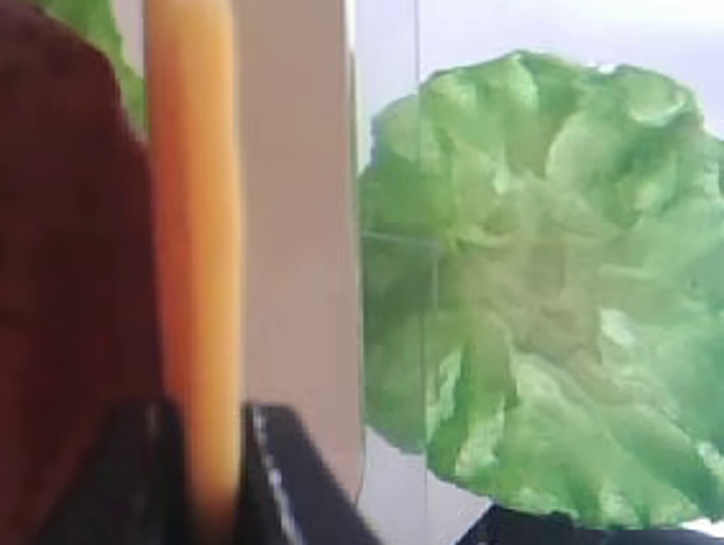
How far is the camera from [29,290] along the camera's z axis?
0.505 ft

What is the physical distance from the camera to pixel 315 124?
250 millimetres

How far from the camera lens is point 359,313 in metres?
0.266

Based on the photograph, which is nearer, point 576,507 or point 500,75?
point 500,75

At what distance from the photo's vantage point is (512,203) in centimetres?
29.8

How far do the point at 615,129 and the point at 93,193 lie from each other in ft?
0.505

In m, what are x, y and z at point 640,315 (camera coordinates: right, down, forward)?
(0.062, 0.009, 0.298)

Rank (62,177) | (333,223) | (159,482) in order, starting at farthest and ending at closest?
(333,223) → (62,177) → (159,482)

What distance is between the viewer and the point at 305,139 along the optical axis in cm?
25.2

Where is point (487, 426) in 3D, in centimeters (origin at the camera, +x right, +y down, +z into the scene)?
(3.1, 3.8, 32.5)

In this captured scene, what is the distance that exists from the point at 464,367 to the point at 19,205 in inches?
7.33

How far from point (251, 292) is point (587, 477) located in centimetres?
10.3

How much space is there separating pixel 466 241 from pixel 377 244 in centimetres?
2.2

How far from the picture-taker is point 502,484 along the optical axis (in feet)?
1.087

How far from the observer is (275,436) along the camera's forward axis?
0.109 metres

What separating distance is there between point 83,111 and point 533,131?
156 mm

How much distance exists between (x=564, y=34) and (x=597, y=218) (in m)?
0.129

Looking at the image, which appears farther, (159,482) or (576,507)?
(576,507)

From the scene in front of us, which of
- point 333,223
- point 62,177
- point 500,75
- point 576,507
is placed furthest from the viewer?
point 576,507

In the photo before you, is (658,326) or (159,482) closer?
(159,482)

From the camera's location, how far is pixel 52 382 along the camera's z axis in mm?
161

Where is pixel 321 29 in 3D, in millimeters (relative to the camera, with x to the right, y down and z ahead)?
(-8, -47, 242)

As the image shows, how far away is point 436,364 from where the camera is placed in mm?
319
